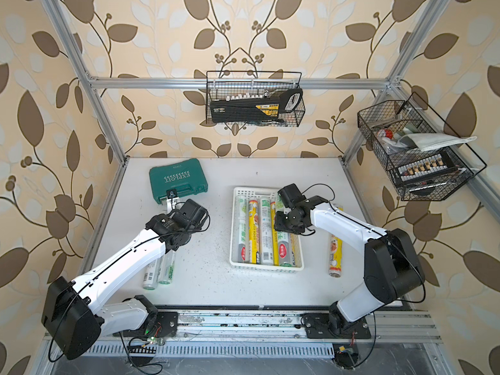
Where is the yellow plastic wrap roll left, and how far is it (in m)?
(254, 208), 0.993 m
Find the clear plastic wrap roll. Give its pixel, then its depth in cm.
(150, 282), 80.8 cm
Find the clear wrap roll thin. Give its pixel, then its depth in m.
(166, 262), 0.845 m
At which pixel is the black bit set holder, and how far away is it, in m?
(443, 163), 0.658 m
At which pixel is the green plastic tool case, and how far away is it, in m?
(186, 177), 1.083 m
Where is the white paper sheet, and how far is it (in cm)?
(423, 141), 64.9 cm
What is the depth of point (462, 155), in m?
0.663
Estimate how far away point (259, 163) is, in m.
1.222
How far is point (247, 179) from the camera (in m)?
1.206
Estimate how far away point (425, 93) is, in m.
0.792
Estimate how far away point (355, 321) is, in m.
0.617
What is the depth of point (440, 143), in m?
0.617
